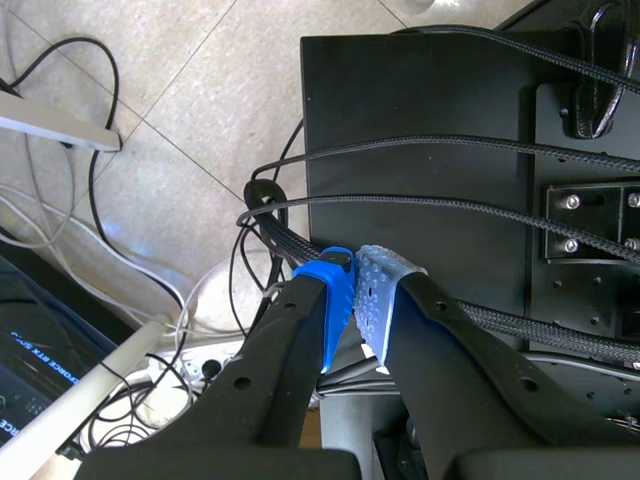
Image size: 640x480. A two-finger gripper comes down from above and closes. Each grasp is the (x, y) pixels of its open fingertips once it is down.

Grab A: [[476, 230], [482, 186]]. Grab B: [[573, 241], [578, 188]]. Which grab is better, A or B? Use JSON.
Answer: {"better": "A", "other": "off_balance"}

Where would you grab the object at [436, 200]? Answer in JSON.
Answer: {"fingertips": [[423, 224], [429, 174]]}

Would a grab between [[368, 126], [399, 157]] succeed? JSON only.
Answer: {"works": false, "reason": "finger_hits_object"}

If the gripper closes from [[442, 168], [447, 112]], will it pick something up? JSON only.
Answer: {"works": true}

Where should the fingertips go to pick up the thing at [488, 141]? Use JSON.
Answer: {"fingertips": [[429, 160], [442, 117]]}

